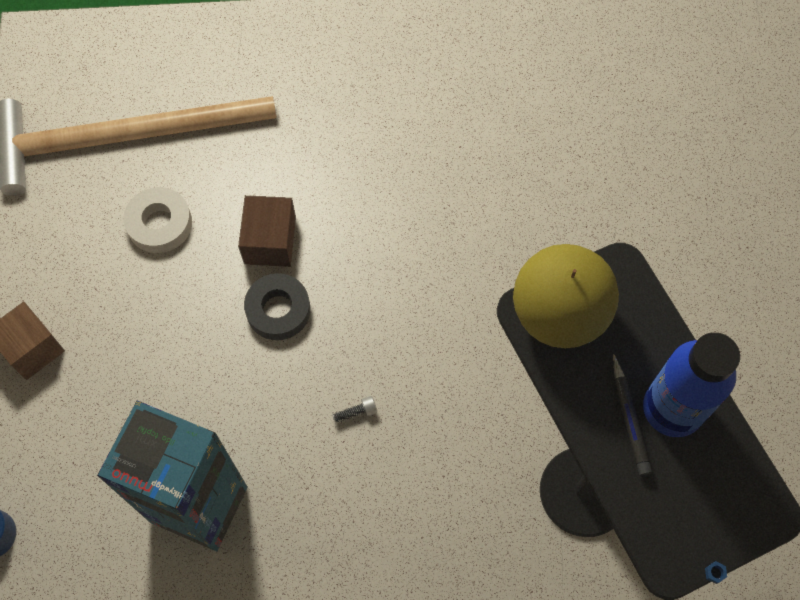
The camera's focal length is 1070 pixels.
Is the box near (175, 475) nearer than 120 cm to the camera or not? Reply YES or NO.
YES
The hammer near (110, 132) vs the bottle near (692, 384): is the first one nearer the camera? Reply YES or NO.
NO
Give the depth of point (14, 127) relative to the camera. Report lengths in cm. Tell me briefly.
Depth: 119.1 cm.
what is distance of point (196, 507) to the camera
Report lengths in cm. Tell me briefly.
About 90.3 cm from the camera.
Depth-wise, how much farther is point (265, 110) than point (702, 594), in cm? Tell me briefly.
Estimated 18.2 cm.
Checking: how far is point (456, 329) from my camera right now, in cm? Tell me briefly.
About 112.4 cm from the camera.
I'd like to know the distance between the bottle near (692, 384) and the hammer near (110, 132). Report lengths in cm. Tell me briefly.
Straight line: 74.6 cm.
